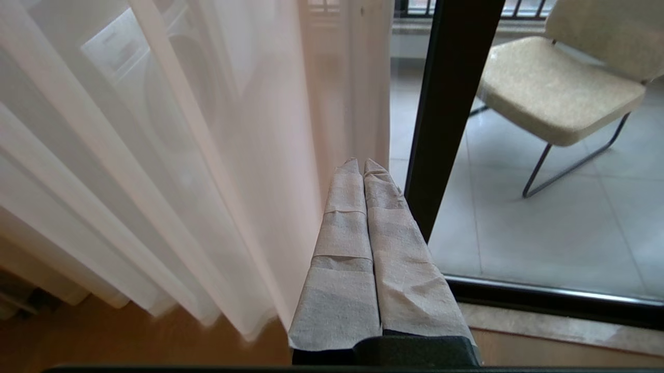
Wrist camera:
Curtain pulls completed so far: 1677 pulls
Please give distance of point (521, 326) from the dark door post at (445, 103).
0.89 metres

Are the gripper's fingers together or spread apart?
Close together

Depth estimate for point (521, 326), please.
1.09 metres

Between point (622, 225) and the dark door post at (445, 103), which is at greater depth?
point (622, 225)

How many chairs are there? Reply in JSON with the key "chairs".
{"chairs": 1}

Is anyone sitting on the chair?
No, the chair is empty.

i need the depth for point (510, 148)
1.44 metres

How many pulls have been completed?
1677 pulls

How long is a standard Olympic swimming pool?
An Olympic swimming pool is 50 metres long.

